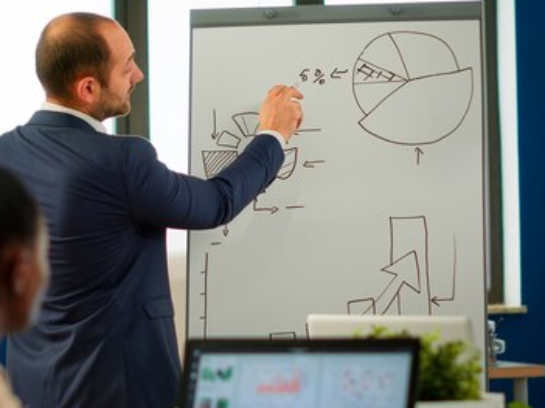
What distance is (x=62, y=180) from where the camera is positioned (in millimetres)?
3155

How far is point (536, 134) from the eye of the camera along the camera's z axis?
593 cm

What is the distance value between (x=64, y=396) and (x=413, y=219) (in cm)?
105

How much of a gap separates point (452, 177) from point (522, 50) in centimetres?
243

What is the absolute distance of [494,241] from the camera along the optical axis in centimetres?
603

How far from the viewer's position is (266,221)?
366 centimetres

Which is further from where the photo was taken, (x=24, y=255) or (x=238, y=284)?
(x=238, y=284)

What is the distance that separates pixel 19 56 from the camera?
5395 millimetres

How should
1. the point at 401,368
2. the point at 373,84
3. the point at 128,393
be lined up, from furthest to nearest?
the point at 373,84
the point at 128,393
the point at 401,368

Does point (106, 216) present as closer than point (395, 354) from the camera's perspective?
No

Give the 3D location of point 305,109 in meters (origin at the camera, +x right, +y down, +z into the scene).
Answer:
(0.09, -0.25, 3.73)

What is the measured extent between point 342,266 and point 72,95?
0.88 metres

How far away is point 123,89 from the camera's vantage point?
10.8 ft

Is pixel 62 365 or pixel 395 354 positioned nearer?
pixel 395 354

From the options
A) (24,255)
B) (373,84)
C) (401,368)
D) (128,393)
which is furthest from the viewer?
(373,84)

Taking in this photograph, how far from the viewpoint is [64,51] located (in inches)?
127

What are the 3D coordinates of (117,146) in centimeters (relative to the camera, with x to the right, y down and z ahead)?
(-35, -13, 315)

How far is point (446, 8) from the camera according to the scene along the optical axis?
372 centimetres

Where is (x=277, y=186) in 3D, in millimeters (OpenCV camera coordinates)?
(12, -45, 3675)

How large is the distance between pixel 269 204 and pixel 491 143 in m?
2.54

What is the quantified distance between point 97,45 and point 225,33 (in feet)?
2.03

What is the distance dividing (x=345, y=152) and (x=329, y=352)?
1924 mm

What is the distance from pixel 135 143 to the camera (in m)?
3.16
